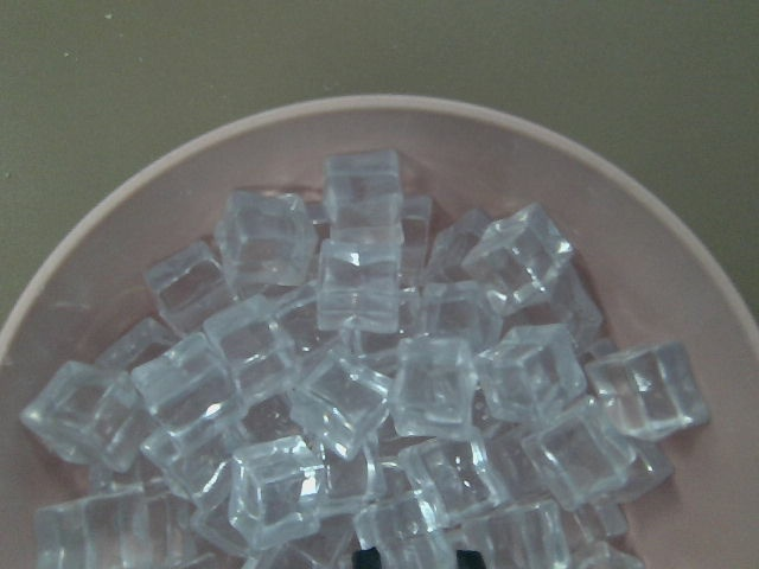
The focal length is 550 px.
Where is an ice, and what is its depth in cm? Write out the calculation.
Location: (644, 384)
Endpoints: (631, 348), (664, 436)
Size in the image = sqrt((664 - 631)**2 + (436 - 348)**2) = 94 px
True size ~ 2.6 cm
Distance from the camera = focal length * true size / size in the image = 550 * 2.6 / 94 = 15.2 cm
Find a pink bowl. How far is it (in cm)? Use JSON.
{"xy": [659, 287], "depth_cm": 15.7}
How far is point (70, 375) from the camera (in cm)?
15.3
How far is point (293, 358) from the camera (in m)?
0.168
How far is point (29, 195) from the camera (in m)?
0.239
